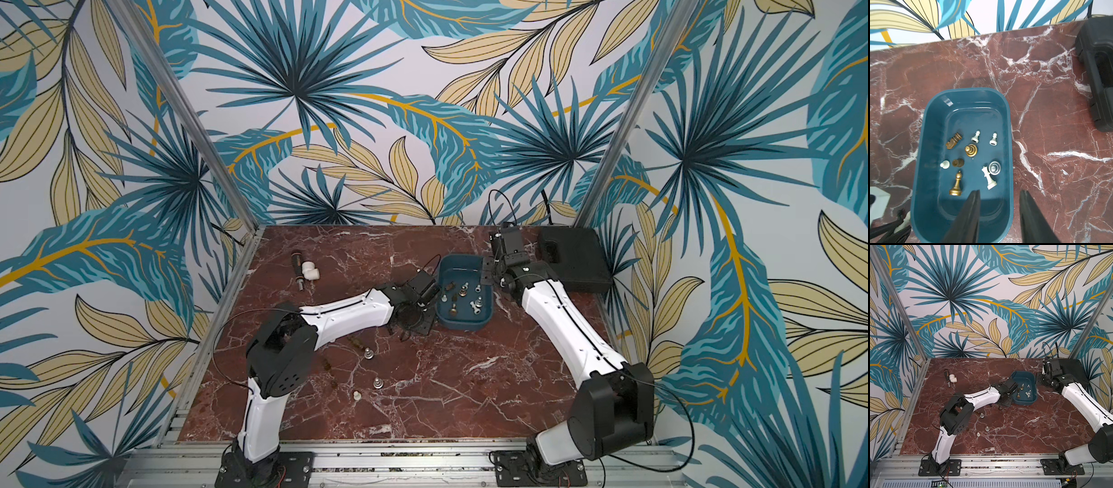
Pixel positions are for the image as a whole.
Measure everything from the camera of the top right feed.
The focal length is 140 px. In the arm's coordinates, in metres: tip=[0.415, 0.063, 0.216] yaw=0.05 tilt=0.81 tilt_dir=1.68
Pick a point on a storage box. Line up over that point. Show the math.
Storage box: pixel (925, 130)
Spot straight below the gripper: (1004, 181)
Gap right in the image ≈ -0.150 m
Gap up in the image ≈ 0.085 m
Image right, in the arm's axes = (cos(yaw), sin(yaw)) = (cos(0.05), sin(0.05)) = (0.999, 0.050)
Image up, in the arm's axes = (-sin(yaw), cos(yaw)) = (-0.050, 0.999)
Move = gap right · image right + gap up · image up = -0.150 · (0.999, 0.050) + 0.085 · (-0.050, 0.999) = (-0.154, 0.077) m
New position = tip + move = (0.415, 0.063) + (-0.154, 0.077) = (0.261, 0.140) m
Length of the move = √((-0.154)² + 0.077²) = 0.172 m
Lined up to begin with (within 0.02 m)? 0.172 ≥ 0.02, so no
